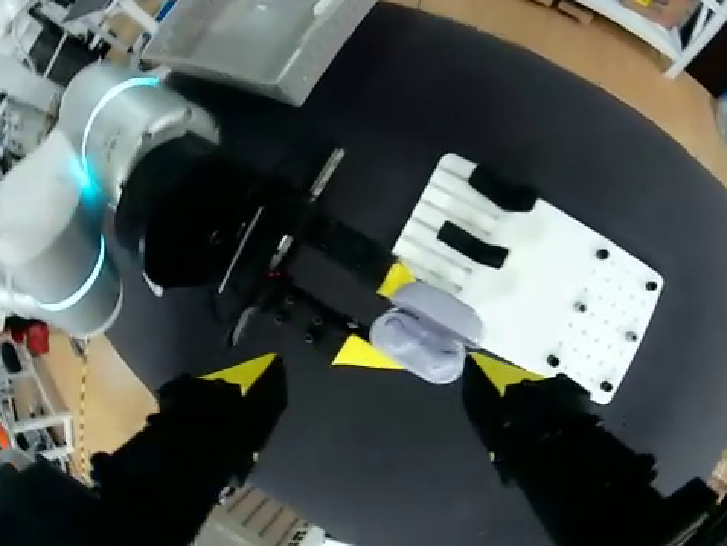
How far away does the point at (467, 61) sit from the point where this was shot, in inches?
12.1 inches

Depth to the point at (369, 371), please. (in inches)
12.7 inches

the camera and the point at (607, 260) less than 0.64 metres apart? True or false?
true

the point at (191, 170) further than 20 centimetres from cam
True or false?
false

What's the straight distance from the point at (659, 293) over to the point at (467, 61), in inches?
13.9 inches

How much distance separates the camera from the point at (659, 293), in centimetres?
24.5 centimetres

